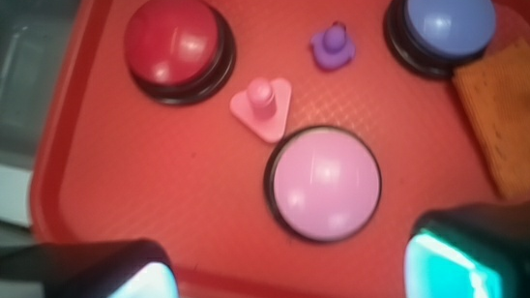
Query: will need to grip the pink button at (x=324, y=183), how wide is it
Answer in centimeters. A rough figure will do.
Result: Best guess: 8 centimeters.
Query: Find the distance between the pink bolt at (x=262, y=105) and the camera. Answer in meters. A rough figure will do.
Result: It's 0.20 meters away.
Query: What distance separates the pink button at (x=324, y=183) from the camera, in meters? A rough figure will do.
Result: About 0.21 meters.
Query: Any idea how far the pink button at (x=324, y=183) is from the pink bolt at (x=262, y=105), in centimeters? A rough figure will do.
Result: I'd say 6 centimeters.
